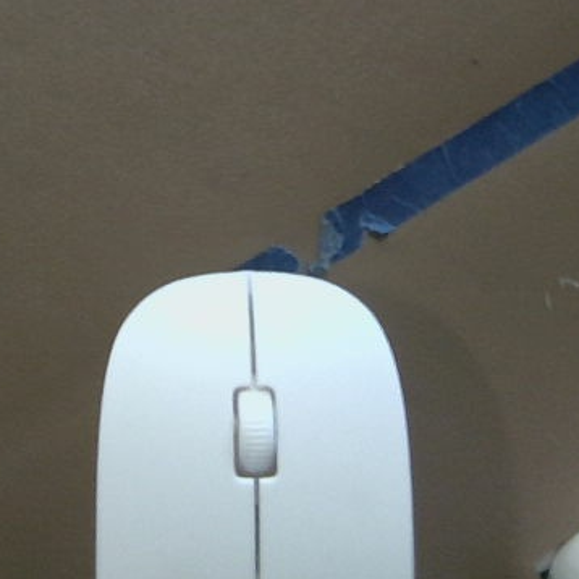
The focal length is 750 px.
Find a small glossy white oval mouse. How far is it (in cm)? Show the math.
Position in the image: (254, 469)
Edges: (99, 433), (406, 433)
Size in the image = 406 - 99 = 307 px
Actual size ≈ 5.5 cm
Depth = focal length * actual size / size in the image = 750 * 5.5 / 307 = 13.4 cm
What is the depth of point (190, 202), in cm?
15.4
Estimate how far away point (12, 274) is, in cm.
15.4
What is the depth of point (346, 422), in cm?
13.3
